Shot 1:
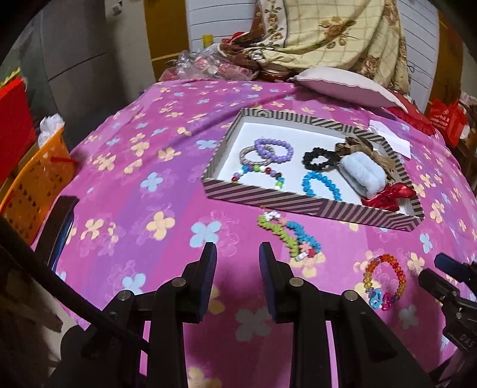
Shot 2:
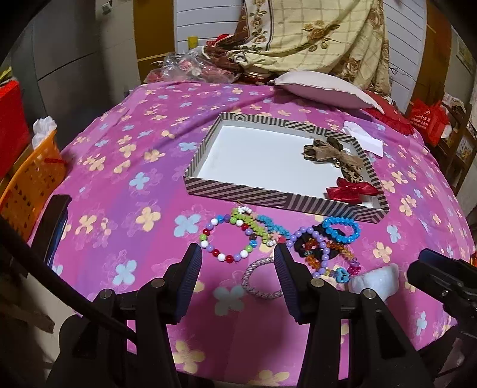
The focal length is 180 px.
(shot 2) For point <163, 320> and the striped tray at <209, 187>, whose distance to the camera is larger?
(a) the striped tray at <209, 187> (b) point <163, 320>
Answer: a
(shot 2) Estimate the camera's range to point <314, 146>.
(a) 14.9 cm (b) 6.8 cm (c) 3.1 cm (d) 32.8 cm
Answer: d
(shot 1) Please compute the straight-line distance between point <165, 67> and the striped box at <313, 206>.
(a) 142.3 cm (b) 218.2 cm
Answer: a
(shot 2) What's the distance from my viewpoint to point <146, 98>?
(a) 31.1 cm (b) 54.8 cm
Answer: b
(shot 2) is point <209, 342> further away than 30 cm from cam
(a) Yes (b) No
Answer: b
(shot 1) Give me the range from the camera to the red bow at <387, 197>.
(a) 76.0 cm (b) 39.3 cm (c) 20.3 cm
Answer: c
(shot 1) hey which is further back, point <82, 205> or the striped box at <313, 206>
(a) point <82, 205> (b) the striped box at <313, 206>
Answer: a
